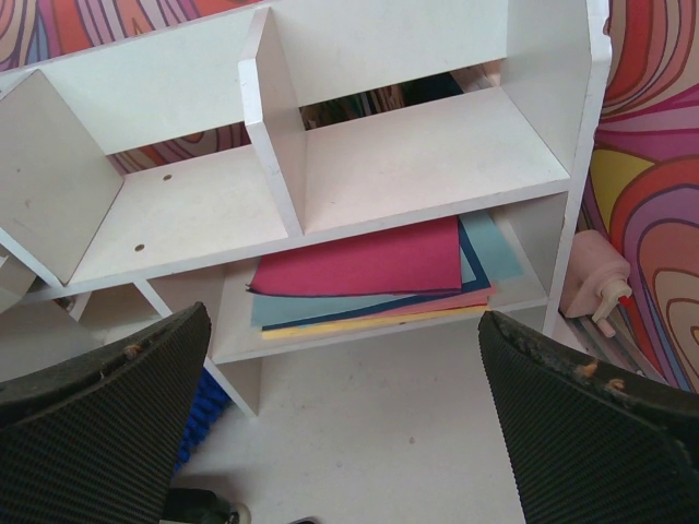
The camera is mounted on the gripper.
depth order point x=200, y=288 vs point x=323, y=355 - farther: point x=323, y=355
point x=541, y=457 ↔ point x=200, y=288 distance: 36.2 centimeters
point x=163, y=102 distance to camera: 36.3 centimeters
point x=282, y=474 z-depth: 44.0 centimeters
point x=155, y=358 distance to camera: 10.9 centimeters
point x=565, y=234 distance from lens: 31.9 centimeters
